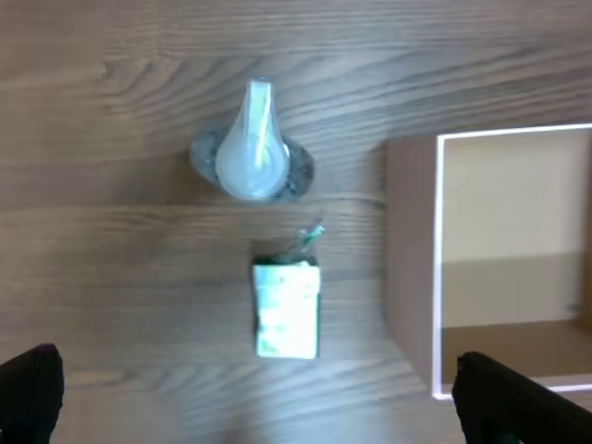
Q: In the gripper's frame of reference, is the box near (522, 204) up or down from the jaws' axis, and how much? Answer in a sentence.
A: The gripper should go 7.2 cm down.
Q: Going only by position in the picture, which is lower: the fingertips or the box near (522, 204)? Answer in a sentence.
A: The fingertips are lower in the picture.
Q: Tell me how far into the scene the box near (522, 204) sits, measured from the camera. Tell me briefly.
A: Maybe 36.5 cm.
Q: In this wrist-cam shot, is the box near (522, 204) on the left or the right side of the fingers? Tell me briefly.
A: From what I can see, right.
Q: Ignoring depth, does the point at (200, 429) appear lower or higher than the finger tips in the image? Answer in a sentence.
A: The point at (200, 429) is lower in the image.
